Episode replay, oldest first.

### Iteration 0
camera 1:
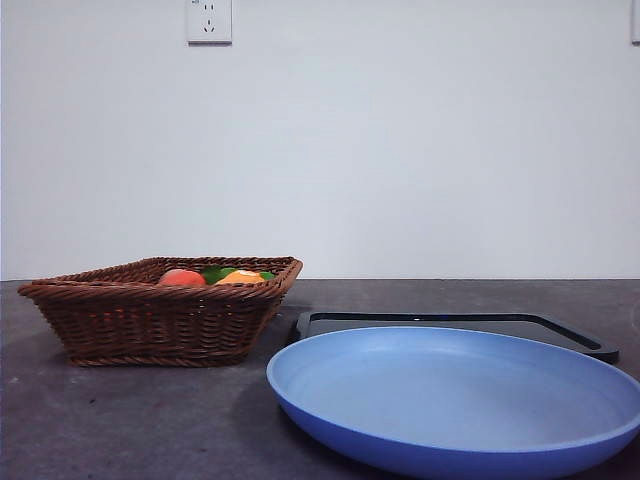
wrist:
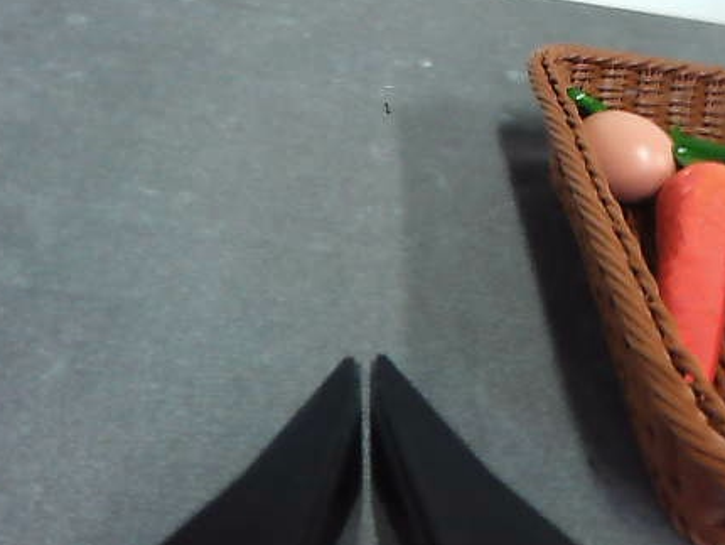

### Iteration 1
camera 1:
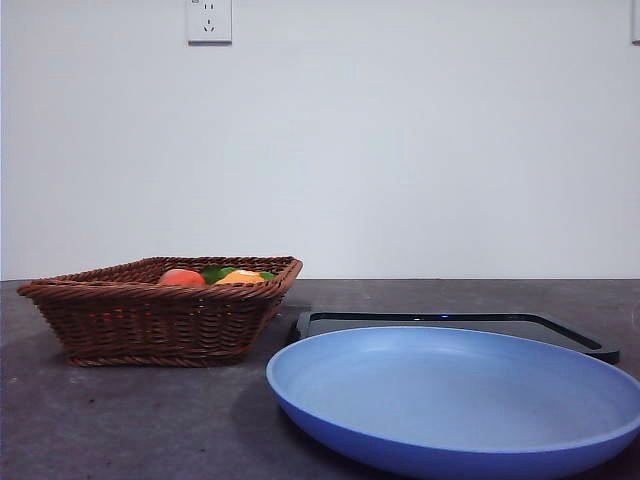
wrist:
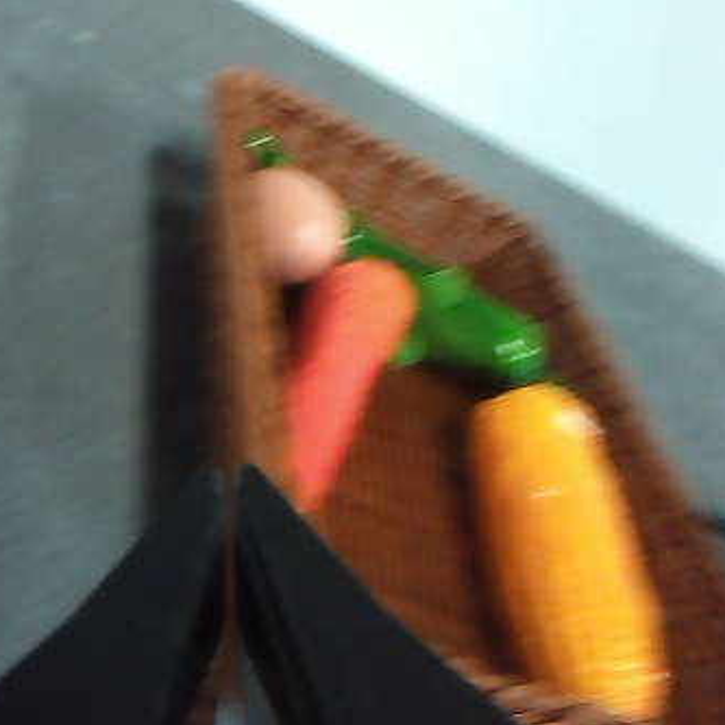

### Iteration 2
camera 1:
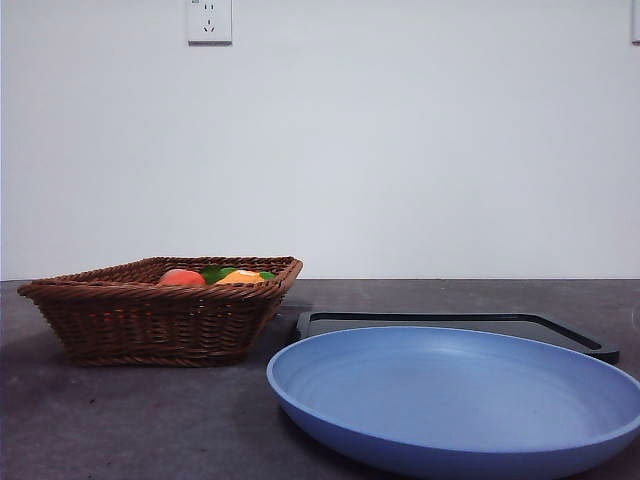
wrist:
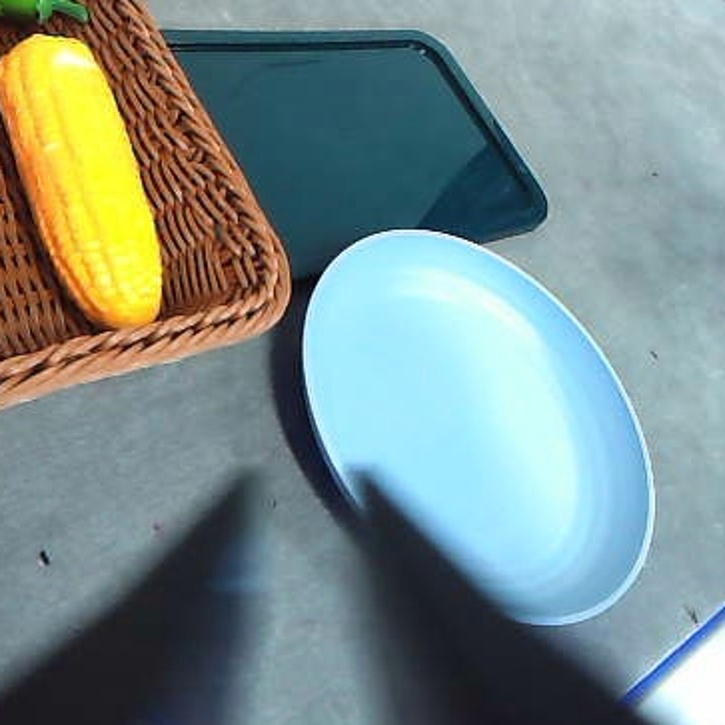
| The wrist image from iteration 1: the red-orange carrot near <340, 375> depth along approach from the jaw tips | 19.2 cm |
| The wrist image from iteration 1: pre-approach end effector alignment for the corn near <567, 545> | 10.6 cm to the right, then 12.6 cm down |
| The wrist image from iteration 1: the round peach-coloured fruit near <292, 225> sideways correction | 2.4 cm to the right |
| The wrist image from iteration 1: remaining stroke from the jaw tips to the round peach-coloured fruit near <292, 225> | 27.2 cm |
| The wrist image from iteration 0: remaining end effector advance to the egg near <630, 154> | 25.3 cm |
